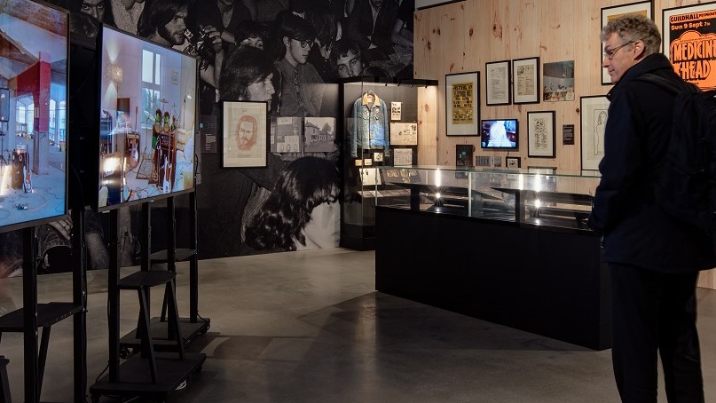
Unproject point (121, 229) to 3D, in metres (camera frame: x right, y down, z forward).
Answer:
(-2.68, 0.31, 8.50)

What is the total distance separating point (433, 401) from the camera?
4.17m

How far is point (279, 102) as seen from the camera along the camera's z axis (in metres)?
9.60

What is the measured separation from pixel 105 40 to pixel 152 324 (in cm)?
239

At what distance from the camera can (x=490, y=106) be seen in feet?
32.2

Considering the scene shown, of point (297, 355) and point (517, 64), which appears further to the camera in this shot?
point (517, 64)

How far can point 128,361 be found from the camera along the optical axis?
4.64 metres

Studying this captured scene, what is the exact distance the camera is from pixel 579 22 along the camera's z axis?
8.47m

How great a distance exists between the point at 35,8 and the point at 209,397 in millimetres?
2302

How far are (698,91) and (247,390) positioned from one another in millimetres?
2886

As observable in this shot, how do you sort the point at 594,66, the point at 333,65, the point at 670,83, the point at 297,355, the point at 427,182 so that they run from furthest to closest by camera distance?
the point at 333,65 > the point at 594,66 > the point at 427,182 > the point at 297,355 > the point at 670,83

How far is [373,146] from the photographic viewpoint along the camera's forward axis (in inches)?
398

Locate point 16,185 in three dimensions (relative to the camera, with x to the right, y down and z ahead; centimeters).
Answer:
(-132, -6, 291)

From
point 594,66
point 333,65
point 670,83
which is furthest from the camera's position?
point 333,65

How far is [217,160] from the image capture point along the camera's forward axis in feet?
30.0

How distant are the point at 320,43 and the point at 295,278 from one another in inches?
139

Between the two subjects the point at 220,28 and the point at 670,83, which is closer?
the point at 670,83

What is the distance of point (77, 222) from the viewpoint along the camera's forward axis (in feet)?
12.4

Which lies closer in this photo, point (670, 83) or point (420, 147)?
point (670, 83)

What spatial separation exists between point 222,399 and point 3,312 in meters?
3.00

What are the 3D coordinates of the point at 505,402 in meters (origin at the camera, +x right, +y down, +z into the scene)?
(0.81, 1.10, 4.16)

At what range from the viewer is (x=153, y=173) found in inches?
174

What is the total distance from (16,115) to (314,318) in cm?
362
